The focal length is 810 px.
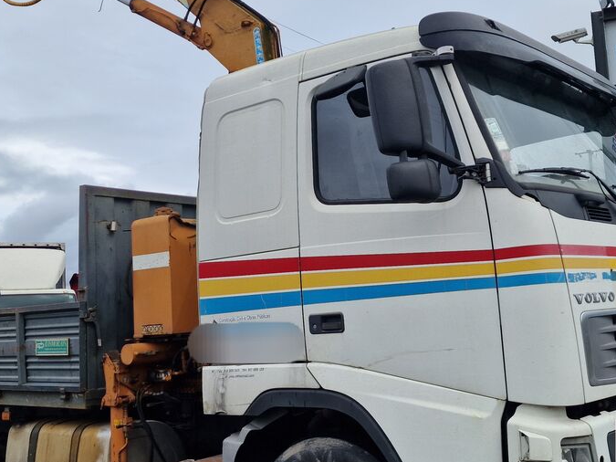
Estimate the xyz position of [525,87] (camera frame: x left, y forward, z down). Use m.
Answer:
(-1.08, 3.99, -0.71)

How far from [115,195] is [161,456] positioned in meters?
1.73

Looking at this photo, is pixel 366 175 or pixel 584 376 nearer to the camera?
pixel 584 376

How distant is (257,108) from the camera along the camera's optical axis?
4.43 m

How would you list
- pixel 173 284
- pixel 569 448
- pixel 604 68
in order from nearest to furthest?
pixel 569 448 < pixel 173 284 < pixel 604 68

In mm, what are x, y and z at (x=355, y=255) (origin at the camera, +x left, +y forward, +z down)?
(-228, 3860, 115)

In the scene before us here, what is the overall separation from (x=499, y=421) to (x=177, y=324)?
2.12 metres

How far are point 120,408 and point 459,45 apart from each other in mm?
2928

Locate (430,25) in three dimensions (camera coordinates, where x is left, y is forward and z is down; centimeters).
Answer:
(-58, 381, -98)

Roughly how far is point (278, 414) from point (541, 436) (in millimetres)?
1408

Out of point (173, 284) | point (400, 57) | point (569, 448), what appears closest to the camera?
point (569, 448)

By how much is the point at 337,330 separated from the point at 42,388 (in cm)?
244

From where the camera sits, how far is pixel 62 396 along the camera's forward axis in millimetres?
5220

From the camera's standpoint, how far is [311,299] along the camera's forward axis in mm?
4010

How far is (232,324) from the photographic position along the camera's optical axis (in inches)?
170

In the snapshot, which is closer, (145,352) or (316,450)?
(316,450)

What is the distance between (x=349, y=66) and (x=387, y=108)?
0.63 m

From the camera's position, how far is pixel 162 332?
4.76 meters

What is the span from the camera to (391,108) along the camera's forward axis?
3.50 m

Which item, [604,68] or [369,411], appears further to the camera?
[604,68]

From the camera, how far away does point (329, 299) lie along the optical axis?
3937 millimetres

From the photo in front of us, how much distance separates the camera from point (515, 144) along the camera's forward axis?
3672 mm

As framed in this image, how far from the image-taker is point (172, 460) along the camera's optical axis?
4951 mm
